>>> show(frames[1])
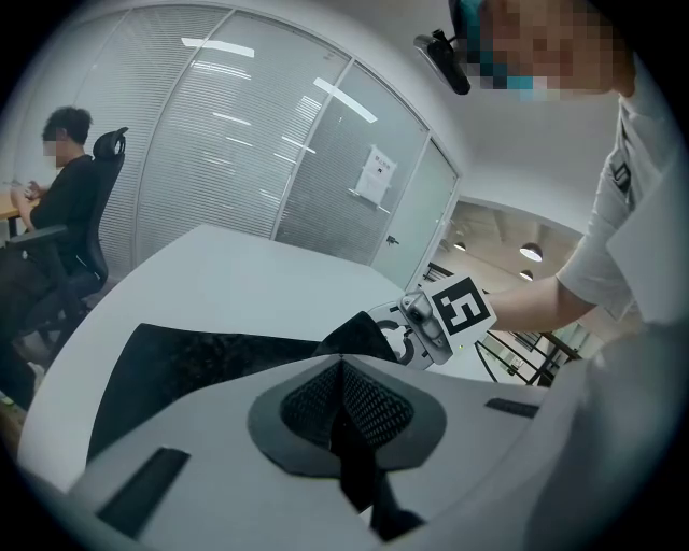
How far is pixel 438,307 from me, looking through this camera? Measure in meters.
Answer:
0.17 m
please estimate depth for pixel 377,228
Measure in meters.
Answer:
1.62 m
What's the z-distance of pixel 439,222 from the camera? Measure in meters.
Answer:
2.05 m
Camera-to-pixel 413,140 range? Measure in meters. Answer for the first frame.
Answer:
1.34 m
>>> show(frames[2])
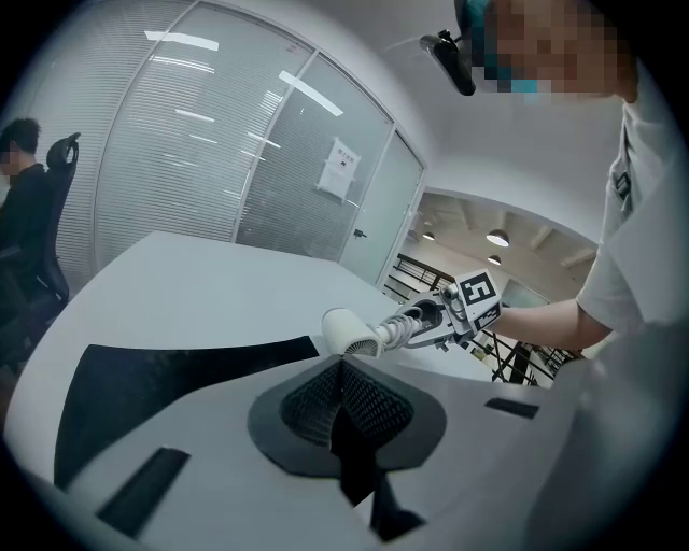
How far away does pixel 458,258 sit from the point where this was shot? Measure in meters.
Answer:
4.39 m
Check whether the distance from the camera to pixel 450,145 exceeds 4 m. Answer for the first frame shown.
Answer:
no
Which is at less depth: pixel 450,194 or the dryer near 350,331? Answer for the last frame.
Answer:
the dryer near 350,331
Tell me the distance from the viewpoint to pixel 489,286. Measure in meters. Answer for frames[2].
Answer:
0.21 m
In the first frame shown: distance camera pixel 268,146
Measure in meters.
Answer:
0.91 m
